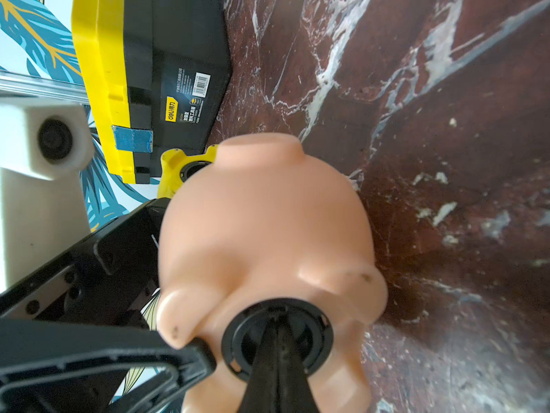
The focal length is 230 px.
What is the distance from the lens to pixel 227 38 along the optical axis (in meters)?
0.351

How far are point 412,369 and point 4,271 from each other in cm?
19.8

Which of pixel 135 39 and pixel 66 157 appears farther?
pixel 135 39

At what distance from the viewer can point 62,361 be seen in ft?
0.248

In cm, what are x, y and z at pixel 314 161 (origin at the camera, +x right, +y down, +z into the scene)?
(1.7, -1.8, 10.1)

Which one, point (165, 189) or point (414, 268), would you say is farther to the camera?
point (165, 189)

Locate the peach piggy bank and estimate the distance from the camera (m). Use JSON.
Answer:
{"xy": [264, 221], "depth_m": 0.079}

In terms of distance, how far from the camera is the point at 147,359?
82 millimetres

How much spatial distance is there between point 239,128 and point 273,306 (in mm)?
271

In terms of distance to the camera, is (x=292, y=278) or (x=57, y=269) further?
(x=57, y=269)

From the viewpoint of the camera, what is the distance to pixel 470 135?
0.091 metres

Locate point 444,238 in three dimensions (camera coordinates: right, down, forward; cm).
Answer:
(7.3, 1.3, 10.0)

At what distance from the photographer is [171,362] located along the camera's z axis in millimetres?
83

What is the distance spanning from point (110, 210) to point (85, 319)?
0.586m

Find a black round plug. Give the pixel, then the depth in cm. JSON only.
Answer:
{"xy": [237, 343], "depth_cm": 8.5}

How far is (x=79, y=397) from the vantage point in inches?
3.72

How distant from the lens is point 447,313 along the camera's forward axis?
100 mm

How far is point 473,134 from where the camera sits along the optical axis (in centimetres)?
9.0

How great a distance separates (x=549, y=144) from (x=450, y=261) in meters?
0.049
